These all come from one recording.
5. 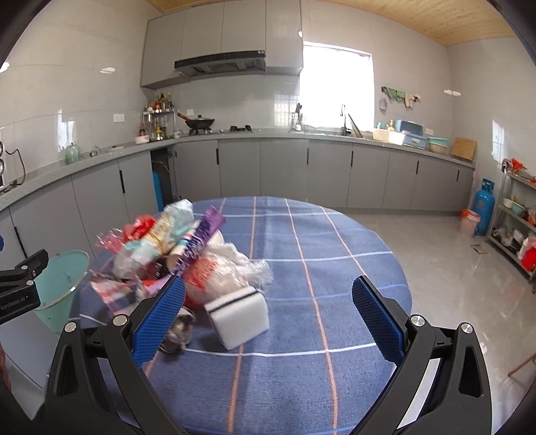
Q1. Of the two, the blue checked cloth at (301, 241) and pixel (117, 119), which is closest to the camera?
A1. the blue checked cloth at (301, 241)

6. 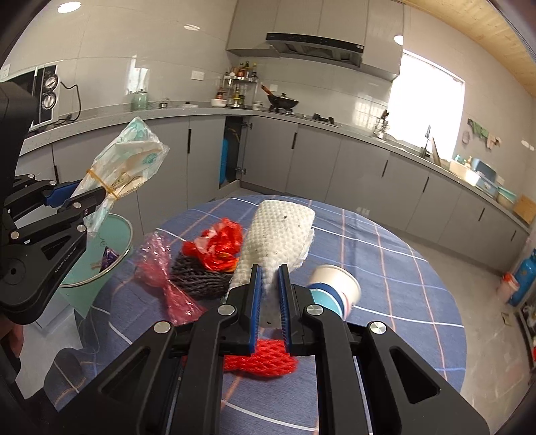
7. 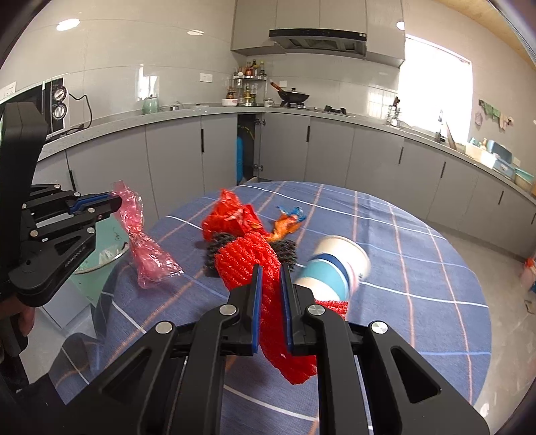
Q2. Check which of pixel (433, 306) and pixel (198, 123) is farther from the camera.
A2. pixel (198, 123)

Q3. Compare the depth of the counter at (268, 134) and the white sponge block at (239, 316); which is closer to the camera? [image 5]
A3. the white sponge block

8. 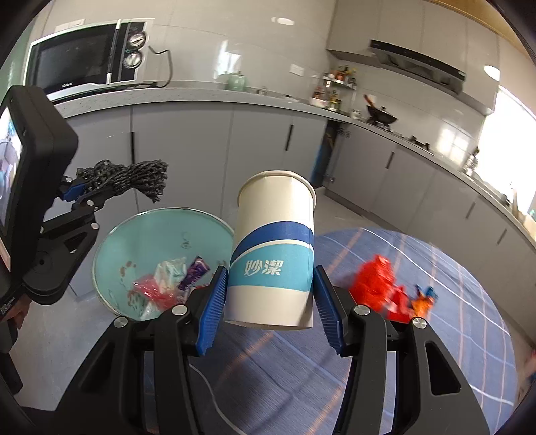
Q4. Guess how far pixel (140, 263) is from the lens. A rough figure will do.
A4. around 1 ft

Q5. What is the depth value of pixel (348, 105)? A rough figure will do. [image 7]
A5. around 6 ft

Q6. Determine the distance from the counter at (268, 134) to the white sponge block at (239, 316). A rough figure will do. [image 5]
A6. around 6 ft

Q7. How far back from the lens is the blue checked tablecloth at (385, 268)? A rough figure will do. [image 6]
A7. around 1 ft

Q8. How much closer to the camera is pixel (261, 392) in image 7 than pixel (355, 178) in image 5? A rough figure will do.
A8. 6 ft

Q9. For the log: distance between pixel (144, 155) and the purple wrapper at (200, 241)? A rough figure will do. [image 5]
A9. around 5 ft

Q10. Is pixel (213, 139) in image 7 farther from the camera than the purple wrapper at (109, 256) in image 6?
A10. yep

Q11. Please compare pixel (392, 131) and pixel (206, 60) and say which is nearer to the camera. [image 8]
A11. pixel (206, 60)

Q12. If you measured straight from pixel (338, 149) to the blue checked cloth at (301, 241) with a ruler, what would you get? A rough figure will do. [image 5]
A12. around 5 ft

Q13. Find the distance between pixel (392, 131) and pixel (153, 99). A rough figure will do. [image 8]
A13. around 7 ft

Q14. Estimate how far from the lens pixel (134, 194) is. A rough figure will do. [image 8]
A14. around 2 ft

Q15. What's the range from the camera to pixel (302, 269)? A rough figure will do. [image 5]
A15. around 1 ft

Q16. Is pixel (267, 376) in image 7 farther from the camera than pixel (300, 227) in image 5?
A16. nope

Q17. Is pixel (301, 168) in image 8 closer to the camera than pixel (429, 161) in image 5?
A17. yep

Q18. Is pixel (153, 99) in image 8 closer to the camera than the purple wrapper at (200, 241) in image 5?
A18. nope

